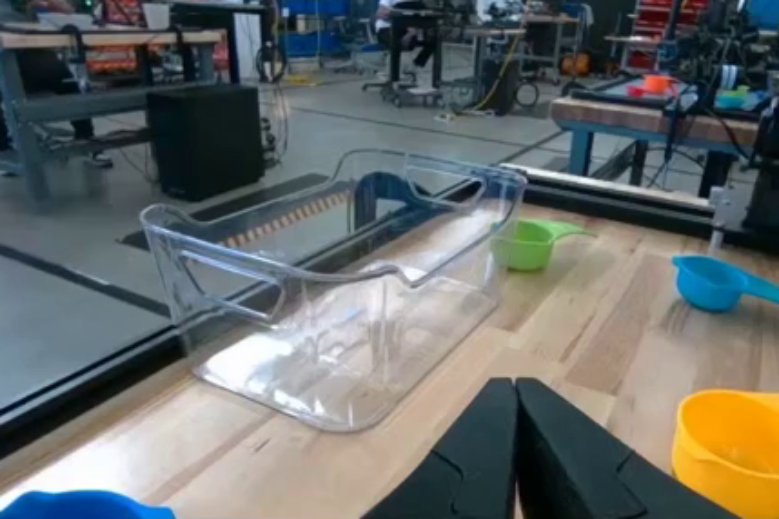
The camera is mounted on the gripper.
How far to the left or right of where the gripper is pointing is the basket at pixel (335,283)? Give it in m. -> 0.078 to the left
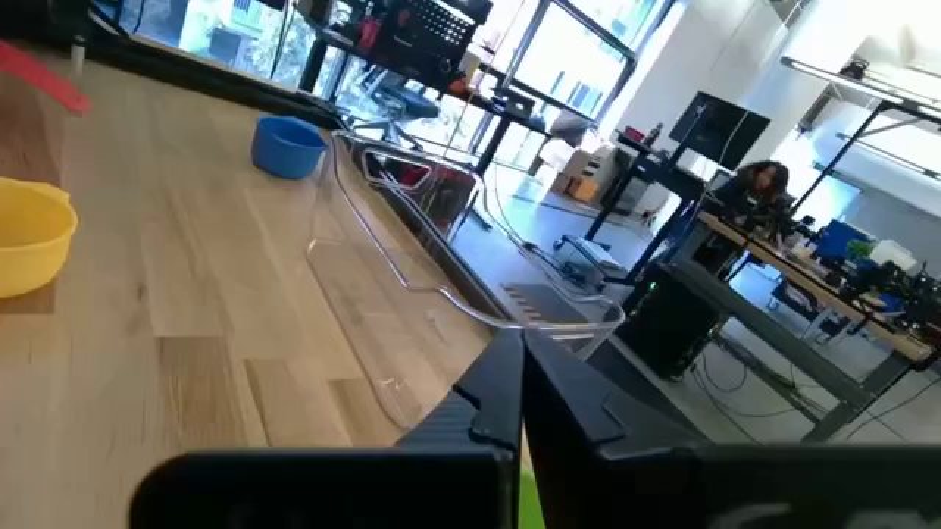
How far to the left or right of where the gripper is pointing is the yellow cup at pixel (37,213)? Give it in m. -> 0.266 to the left
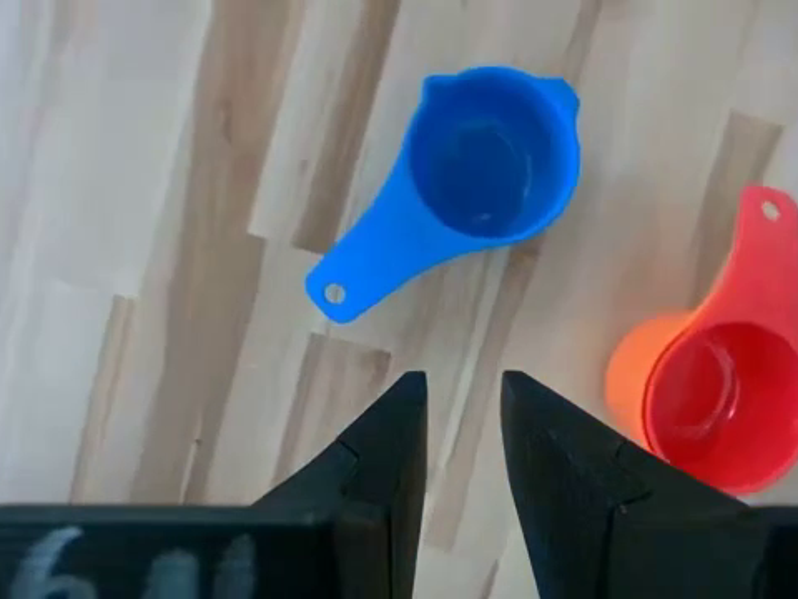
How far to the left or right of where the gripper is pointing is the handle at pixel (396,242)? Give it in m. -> 0.021 to the left
